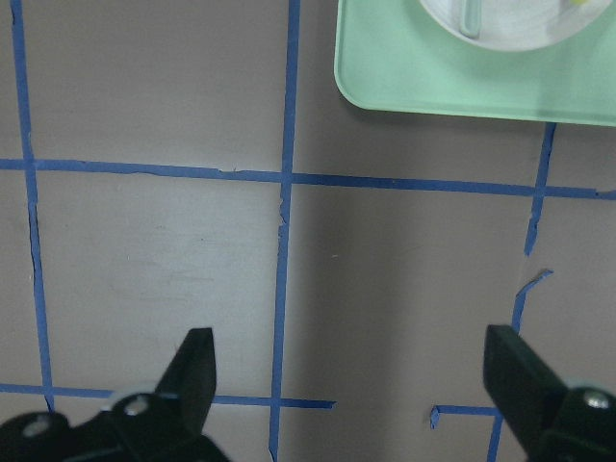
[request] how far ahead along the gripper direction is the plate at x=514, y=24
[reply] 272 mm in the pointing direction.
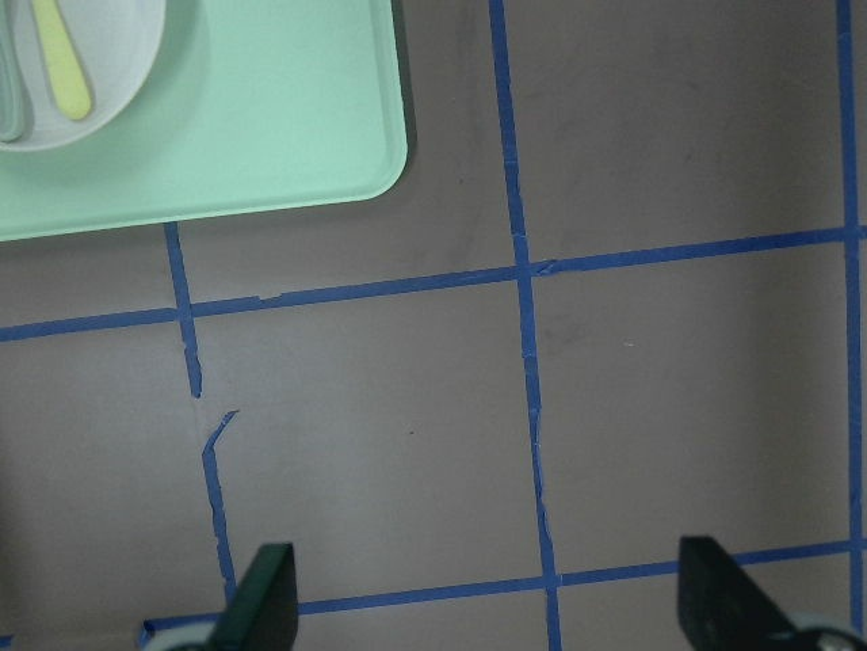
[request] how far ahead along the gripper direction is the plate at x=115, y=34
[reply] 282 mm in the pointing direction.
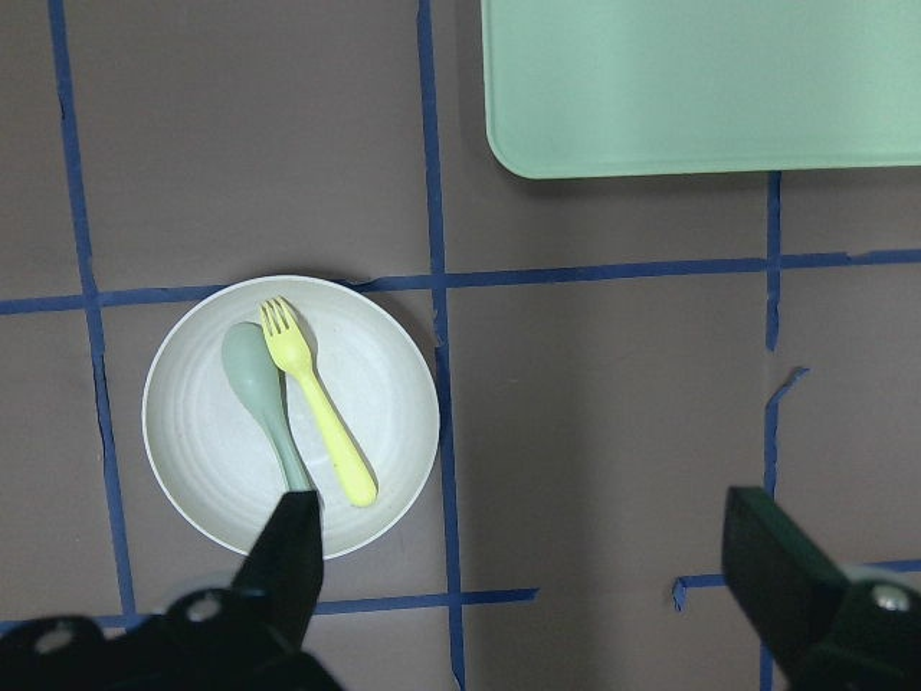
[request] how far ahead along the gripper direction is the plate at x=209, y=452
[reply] 299 mm in the pointing direction.
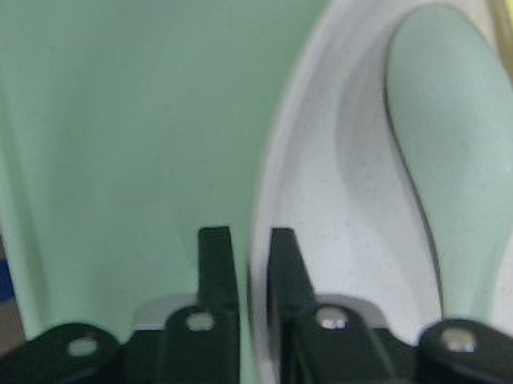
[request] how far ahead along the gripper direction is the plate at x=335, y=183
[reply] 18 mm in the pointing direction.
